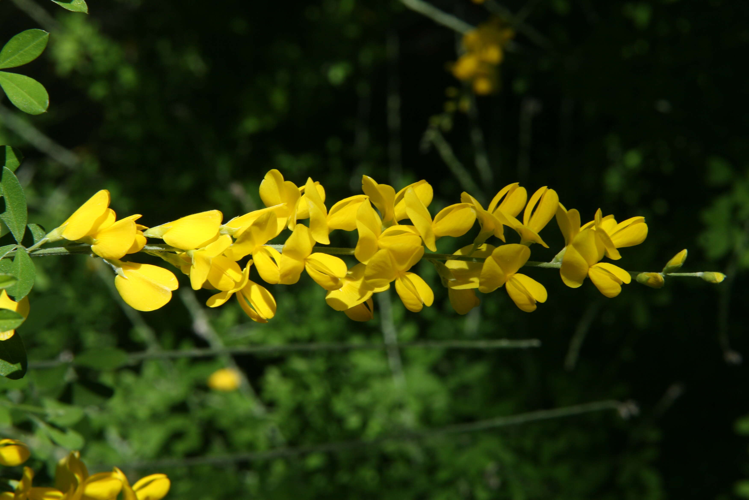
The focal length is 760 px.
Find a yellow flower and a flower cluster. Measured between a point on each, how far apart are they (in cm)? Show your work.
Yellow flower: at (189, 230), depth ≈ 17.2 cm
Flower cluster: at (373, 250), depth ≈ 17.6 cm
Difference in the image plane ≈ 4.2 cm
Depth difference = 17.6 - 17.2 = 0.4 cm
Distance = √(difference in the image plane² + depth difference²) = √(4.2² + 0.4²) = 4.2 cm
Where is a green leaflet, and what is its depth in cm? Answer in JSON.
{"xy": [22, 274], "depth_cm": 16.6}
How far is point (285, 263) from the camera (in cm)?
17.1
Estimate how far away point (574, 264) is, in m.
0.178
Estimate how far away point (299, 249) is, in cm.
17.0
